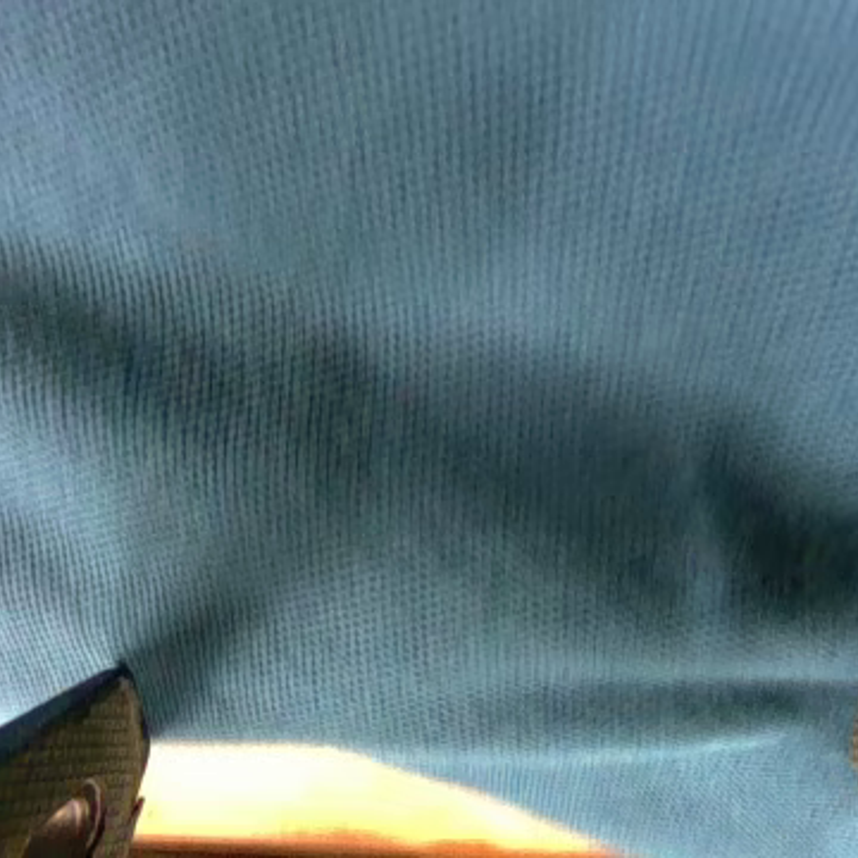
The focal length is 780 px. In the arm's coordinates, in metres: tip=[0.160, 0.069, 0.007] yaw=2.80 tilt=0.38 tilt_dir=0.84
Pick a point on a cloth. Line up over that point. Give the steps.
Cloth: pixel (542, 382)
Going straight down, the gripper lands at: (522, 668)
Error right in the image ≈ 0.000 m
Error up in the image ≈ 0.036 m
Image right, in the arm's axes = (cos(yaw), sin(yaw)) = (cos(2.80), sin(2.80)) = (-0.942, 0.335)
Image up, in the arm's axes = (-sin(yaw), cos(yaw)) = (-0.335, -0.942)
Move = error right × image right + error up × image up = 0.000 × (-0.942, 0.335) + 0.036 × (-0.335, -0.942) = (-0.012, -0.034) m
New position = tip + move = (0.160, 0.069) + (-0.012, -0.034) = (0.148, 0.035) m
Length of the move = √((-0.012)² + (-0.034)²) = 0.036 m
Lined up before moving (within 0.02 m)? 0.036 ≥ 0.02, so no
